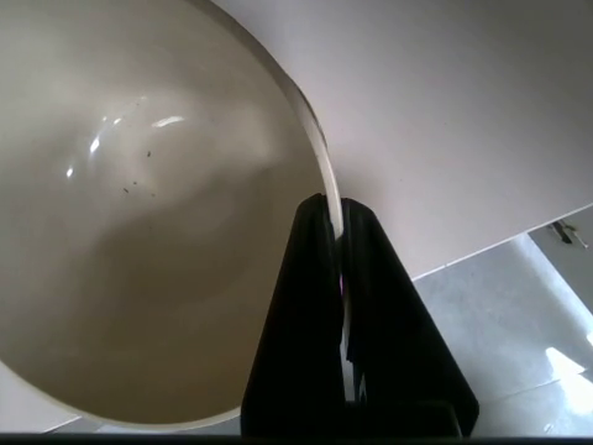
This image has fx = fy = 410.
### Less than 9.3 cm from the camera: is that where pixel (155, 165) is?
no

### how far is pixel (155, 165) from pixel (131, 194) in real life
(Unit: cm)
1.8

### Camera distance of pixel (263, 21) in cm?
19.9

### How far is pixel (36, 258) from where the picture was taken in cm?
18.1

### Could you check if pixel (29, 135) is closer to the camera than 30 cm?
yes

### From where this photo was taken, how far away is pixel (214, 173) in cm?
18.7

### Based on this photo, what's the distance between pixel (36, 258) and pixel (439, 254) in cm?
17.8

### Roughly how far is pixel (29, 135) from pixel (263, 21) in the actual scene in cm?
11.7

